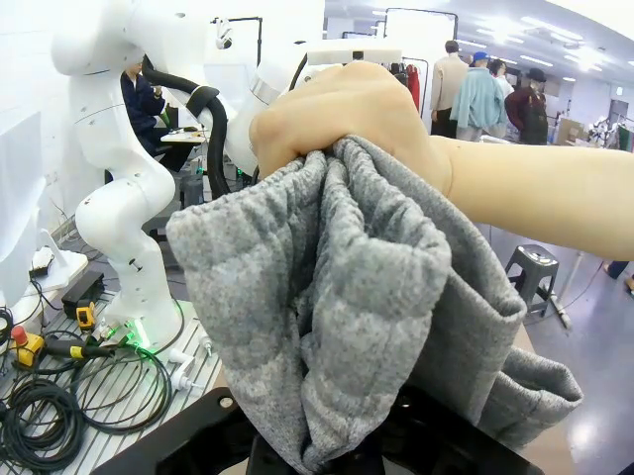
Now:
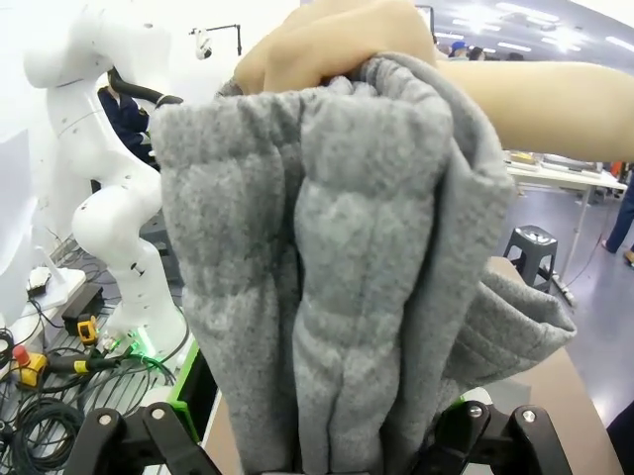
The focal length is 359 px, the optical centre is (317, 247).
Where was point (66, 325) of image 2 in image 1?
[65, 308]
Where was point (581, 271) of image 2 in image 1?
[580, 294]
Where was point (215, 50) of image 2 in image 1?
[235, 42]
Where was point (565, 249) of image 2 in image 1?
[565, 271]
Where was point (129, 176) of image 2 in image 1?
[138, 174]
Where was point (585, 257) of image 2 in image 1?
[586, 281]
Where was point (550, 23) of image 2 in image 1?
[573, 41]
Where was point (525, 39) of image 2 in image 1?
[548, 54]
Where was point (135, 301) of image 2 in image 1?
[133, 293]
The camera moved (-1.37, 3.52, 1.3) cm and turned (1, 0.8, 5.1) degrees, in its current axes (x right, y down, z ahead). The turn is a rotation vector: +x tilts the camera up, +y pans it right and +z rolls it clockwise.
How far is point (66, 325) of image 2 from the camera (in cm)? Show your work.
Same point in image 1: (65, 308)
Lens distortion: too large to triangulate
Depth by eye: about 75.0 cm
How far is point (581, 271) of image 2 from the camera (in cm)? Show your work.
Same point in image 1: (580, 294)
Lens distortion: too large to triangulate
Depth by eye: about 226.2 cm
